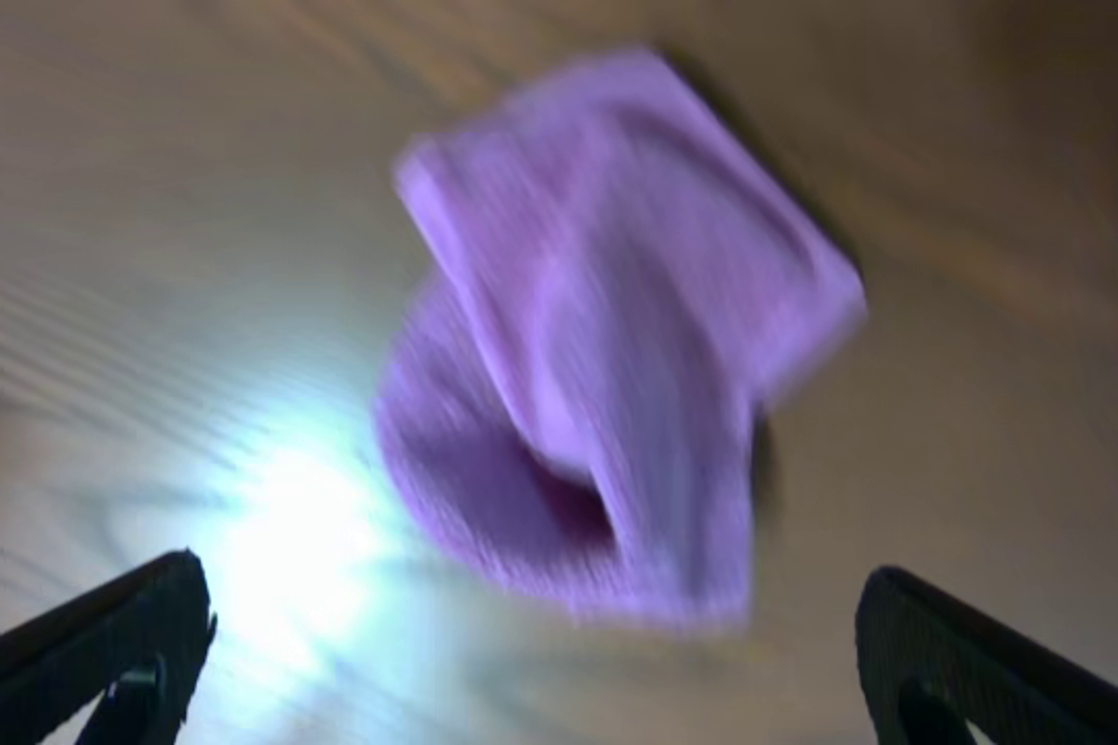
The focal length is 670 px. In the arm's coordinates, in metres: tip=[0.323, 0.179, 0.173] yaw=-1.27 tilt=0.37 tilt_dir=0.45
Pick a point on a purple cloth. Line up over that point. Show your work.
Purple cloth: pixel (638, 299)
Where the gripper would land: (553, 434)
Error right in the image ≈ 0.030 m
Error up in the image ≈ 0.050 m
Image right, in the arm's axes = (cos(yaw), sin(yaw)) = (cos(-1.27), sin(-1.27)) = (0.296, -0.955)
Image up, in the arm's axes = (-sin(yaw), cos(yaw)) = (0.955, 0.296)
Move = error right × image right + error up × image up = 0.030 × (0.296, -0.955) + 0.050 × (0.955, 0.296) = (0.057, -0.014) m
Target = tip + move = (0.323, 0.179) + (0.057, -0.014) = (0.380, 0.165) m
Distance to move = √(0.057² + (-0.014)²) = 0.059 m
Already lined up (within 0.02 m)? 0.059 ≥ 0.02, so no
